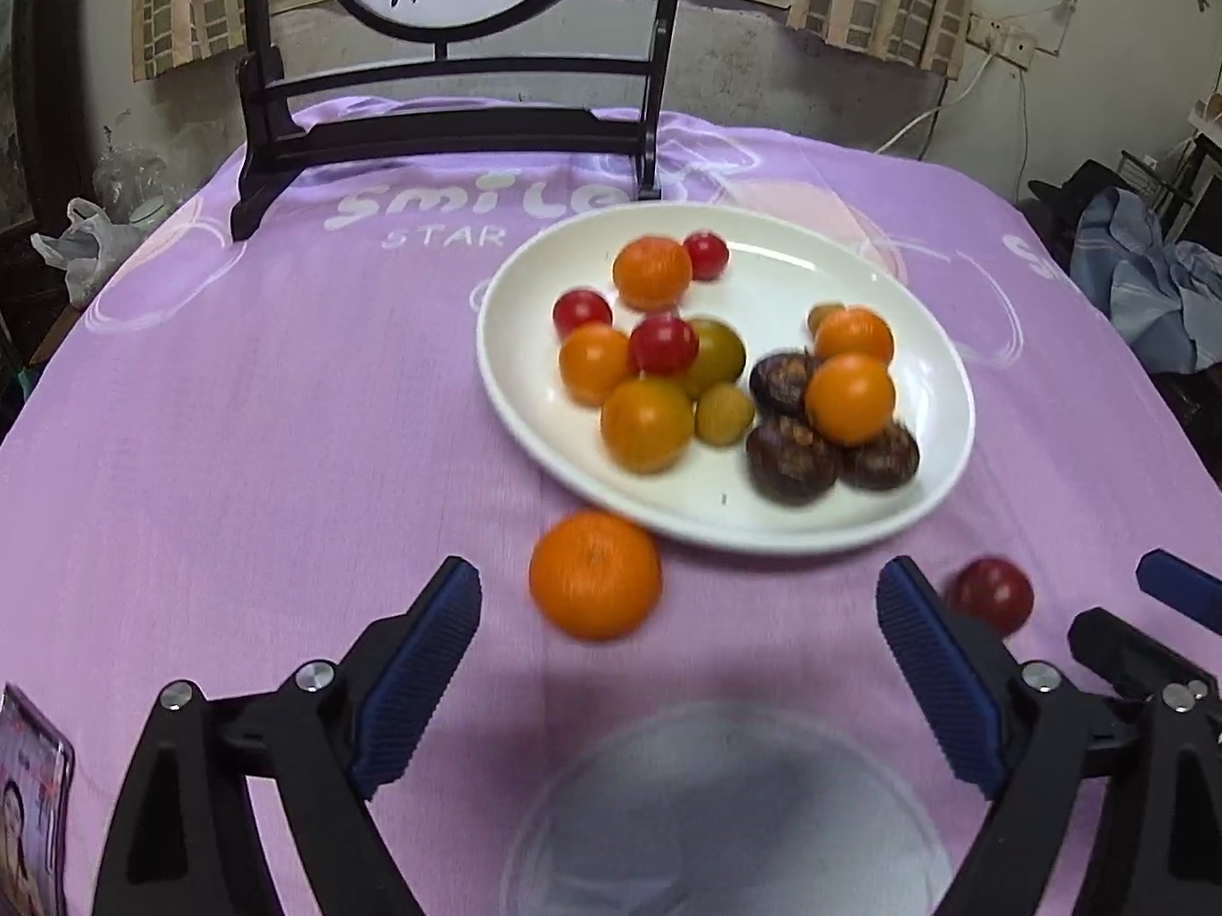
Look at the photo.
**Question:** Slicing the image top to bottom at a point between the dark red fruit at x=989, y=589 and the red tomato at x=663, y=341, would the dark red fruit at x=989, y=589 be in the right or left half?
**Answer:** right

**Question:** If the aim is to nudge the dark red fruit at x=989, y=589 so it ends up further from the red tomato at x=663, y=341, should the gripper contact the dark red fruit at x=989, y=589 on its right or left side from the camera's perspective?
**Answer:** left

